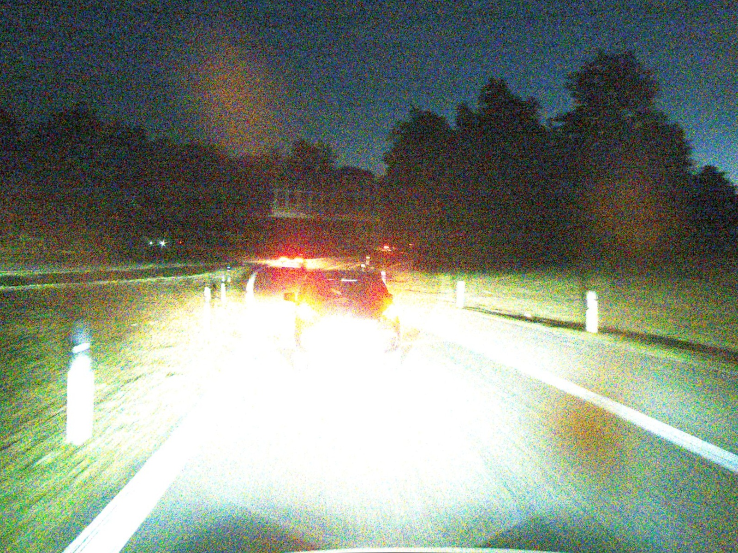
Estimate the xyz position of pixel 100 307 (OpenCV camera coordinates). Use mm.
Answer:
(-9109, 990, 25676)

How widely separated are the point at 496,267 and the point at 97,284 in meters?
24.8

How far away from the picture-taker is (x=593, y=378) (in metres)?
10.4

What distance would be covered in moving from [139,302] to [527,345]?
1747cm

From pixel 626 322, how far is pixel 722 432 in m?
17.6

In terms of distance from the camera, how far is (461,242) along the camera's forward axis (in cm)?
5192

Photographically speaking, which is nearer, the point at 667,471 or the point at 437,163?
the point at 667,471

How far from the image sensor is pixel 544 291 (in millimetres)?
36301

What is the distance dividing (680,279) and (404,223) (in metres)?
27.7

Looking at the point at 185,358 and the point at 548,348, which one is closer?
the point at 185,358

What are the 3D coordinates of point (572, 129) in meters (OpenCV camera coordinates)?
(13.83, -9.51, 50.00)

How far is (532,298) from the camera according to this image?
32.8 metres

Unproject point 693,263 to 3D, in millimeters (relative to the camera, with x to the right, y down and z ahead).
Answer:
(15707, -578, 35450)

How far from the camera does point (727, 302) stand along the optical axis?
2497 cm

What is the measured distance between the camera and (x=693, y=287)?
29.5 meters

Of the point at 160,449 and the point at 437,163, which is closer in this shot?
the point at 160,449

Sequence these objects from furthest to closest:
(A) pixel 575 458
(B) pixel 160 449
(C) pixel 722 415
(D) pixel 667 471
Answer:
(C) pixel 722 415, (B) pixel 160 449, (A) pixel 575 458, (D) pixel 667 471

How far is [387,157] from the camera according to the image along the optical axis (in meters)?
72.2

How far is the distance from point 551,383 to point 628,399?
1.46m

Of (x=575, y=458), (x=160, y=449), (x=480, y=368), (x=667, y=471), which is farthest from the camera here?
(x=480, y=368)

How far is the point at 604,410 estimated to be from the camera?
7.98 meters

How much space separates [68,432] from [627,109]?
52975 millimetres

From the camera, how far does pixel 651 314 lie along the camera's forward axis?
81.2 feet
